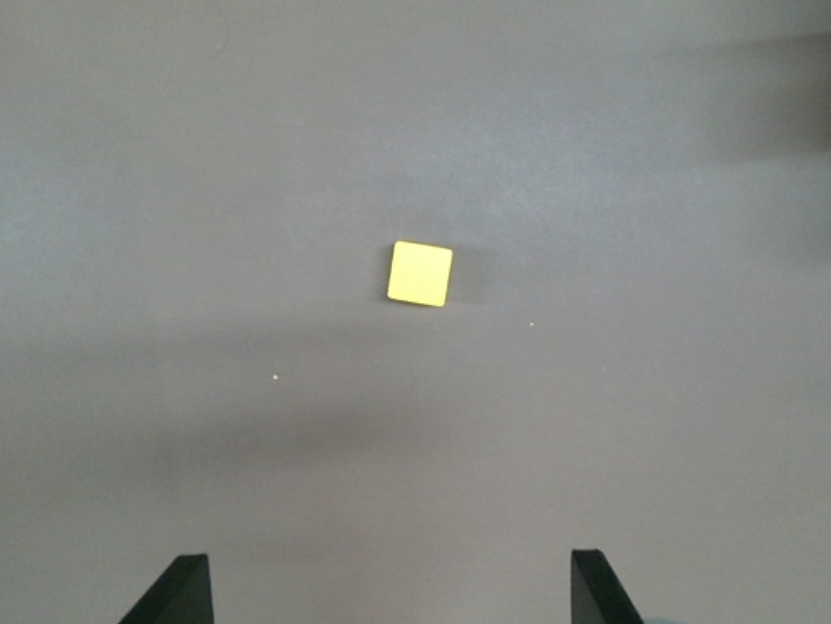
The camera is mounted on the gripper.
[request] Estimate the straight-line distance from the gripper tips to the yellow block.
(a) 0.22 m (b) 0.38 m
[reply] b
